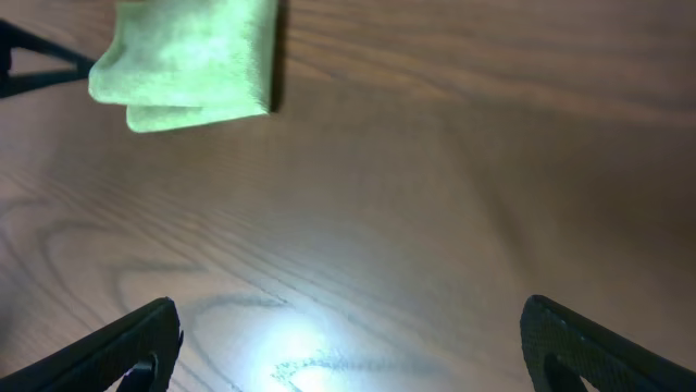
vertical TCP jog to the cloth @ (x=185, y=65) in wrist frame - up: 1.9 inches
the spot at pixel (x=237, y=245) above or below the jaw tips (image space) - above
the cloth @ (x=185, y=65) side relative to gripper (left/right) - left
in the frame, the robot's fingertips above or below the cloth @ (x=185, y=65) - below
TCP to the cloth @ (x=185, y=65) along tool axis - 9.1 inches
